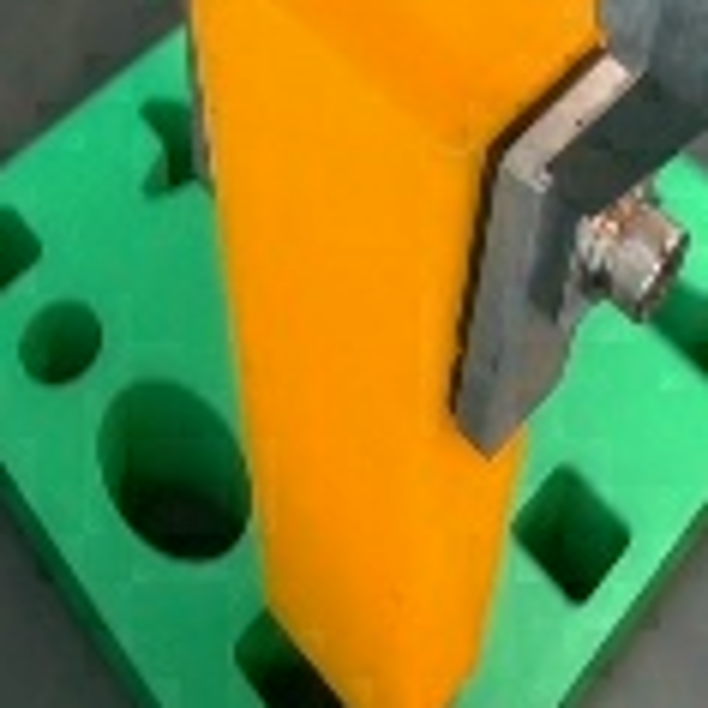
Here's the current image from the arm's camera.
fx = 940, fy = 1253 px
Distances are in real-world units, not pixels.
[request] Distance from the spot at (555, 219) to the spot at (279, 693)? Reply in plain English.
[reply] 21.0 centimetres
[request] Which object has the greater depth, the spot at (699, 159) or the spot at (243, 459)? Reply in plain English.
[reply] Looks like the spot at (699, 159).
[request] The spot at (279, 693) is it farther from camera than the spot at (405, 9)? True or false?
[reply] true
